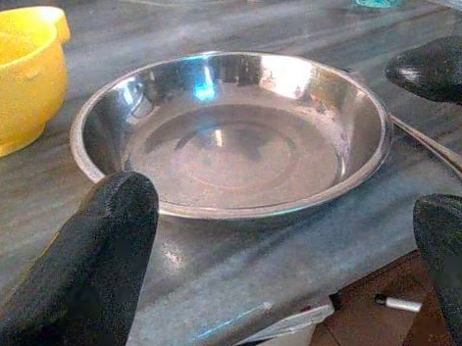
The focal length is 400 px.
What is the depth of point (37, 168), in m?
0.21
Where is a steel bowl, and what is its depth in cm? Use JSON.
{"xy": [237, 135], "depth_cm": 23.8}
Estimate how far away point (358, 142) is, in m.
0.21
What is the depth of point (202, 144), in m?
0.23
